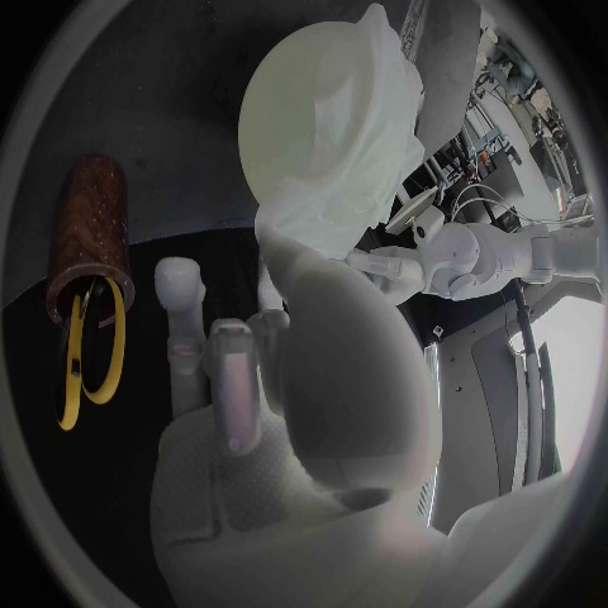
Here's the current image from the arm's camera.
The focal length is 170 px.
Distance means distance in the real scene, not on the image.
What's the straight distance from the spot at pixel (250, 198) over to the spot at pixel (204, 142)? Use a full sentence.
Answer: The segment joining the spot at pixel (250, 198) and the spot at pixel (204, 142) has a length of 12.1 centimeters.
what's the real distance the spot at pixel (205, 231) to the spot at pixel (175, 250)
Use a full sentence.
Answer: The segment joining the spot at pixel (205, 231) and the spot at pixel (175, 250) has a length of 5.6 centimeters.
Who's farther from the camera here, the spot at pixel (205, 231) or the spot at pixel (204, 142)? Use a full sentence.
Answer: In terms of distance to the camera, between the spot at pixel (205, 231) and the spot at pixel (204, 142) the larger belongs to the spot at pixel (205, 231).
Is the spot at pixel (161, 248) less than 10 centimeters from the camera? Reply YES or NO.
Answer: NO
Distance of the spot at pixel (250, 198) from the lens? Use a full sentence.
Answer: The image puts the spot at pixel (250, 198) at a depth of 25.9 centimeters.
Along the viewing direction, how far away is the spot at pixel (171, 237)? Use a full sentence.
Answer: The spot at pixel (171, 237) has a depth from the camera of 20.6 centimeters.
